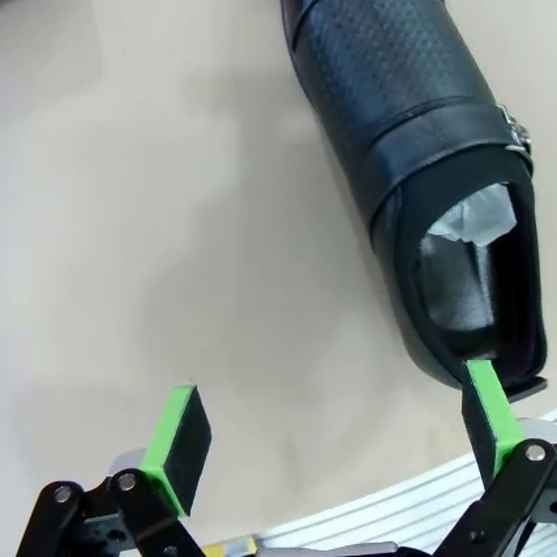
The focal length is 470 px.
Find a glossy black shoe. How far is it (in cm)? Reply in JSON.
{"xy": [435, 159], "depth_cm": 17.4}
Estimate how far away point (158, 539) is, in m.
0.076
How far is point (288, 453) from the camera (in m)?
0.295
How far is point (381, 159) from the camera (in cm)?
18.5
